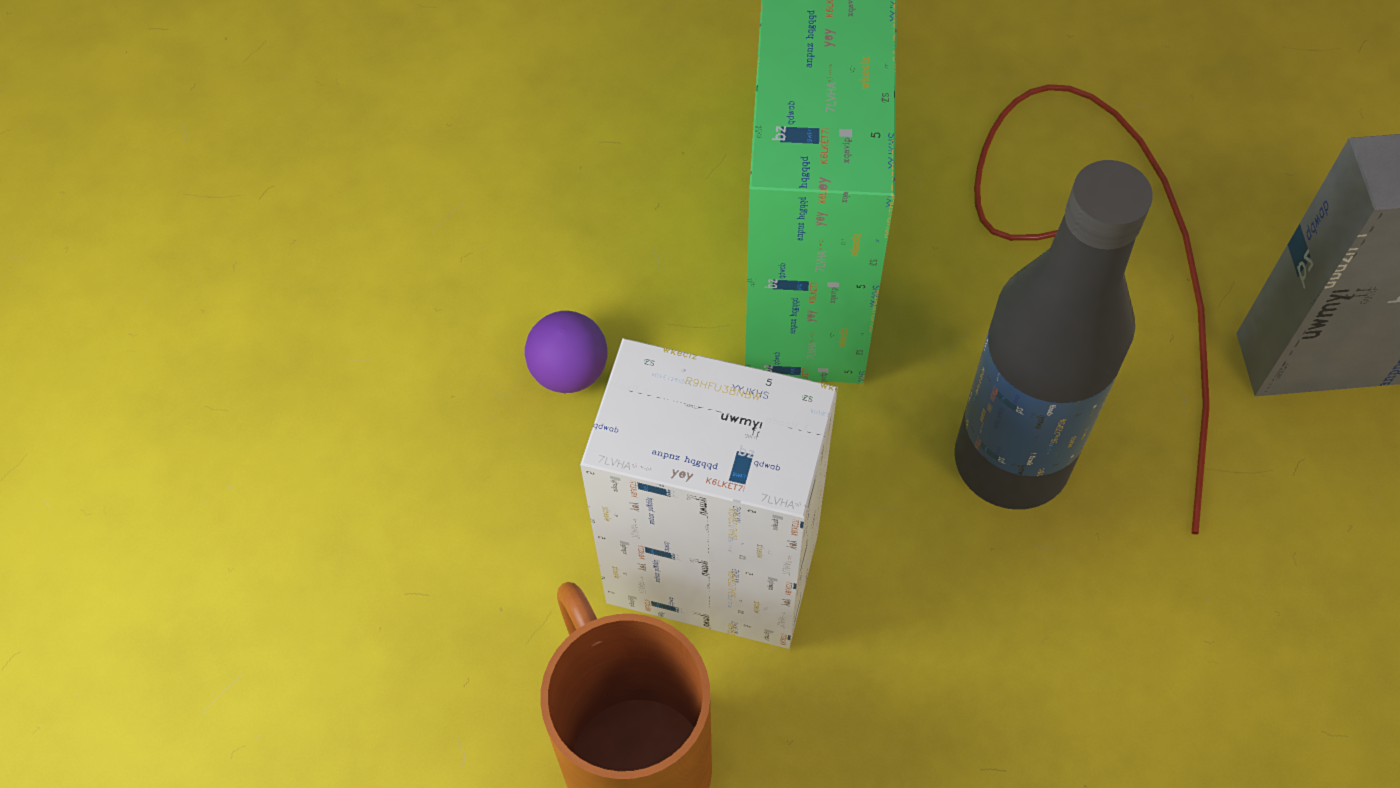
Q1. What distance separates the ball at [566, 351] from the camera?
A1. 78.3 cm

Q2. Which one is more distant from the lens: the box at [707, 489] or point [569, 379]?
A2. Point [569, 379]

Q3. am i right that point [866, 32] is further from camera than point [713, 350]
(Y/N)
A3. N

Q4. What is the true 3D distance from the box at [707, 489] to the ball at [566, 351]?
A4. 19.1 cm

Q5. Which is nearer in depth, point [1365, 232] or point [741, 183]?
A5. Point [1365, 232]

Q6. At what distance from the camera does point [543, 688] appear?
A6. 62.5 cm

